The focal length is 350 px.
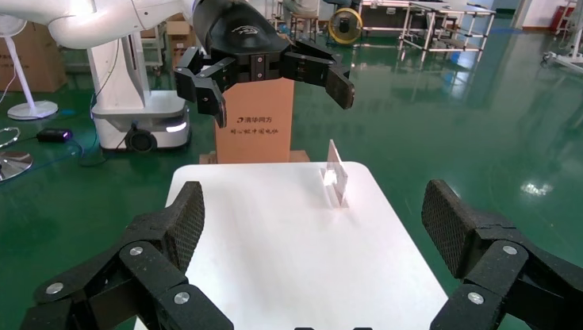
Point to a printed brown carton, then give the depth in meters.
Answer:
(256,127), 1.784 meters

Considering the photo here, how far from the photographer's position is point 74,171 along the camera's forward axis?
1957 millimetres

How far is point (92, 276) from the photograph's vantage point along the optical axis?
91 millimetres

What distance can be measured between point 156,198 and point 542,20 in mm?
6236

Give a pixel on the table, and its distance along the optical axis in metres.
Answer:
[272,242], 0.762 metres

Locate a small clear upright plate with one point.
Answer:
[336, 174]

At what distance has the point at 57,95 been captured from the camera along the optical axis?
290.9cm

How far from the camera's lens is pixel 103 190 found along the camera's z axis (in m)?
1.81

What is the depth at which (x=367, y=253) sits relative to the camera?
730mm

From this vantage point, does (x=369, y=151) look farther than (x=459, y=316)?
Yes

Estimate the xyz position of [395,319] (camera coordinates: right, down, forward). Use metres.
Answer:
(0.183, 0.272, 0.598)

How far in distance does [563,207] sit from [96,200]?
254.7cm

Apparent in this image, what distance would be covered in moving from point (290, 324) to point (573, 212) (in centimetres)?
204.2

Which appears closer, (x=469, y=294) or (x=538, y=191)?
(x=469, y=294)

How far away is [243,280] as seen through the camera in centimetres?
67.4

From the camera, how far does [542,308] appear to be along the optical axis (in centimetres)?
9.3

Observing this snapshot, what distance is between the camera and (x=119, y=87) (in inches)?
77.32

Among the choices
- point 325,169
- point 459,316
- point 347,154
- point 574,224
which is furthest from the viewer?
point 347,154

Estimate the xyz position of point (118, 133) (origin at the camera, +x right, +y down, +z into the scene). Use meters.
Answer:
(-1.032, -0.186, 2.068)

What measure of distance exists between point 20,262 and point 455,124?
290.0 cm
